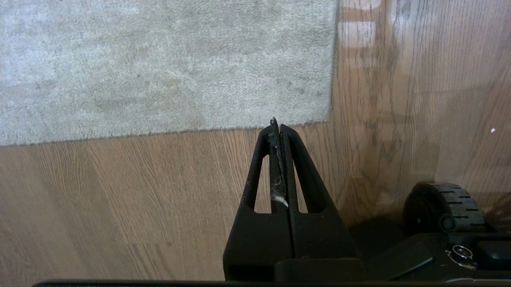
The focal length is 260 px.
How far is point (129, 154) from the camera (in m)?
0.528
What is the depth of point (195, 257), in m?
0.639
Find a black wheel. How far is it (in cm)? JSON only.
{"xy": [440, 210], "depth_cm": 44.9}
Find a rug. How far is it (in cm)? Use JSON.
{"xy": [135, 67], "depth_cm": 44.9}
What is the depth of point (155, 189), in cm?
56.2
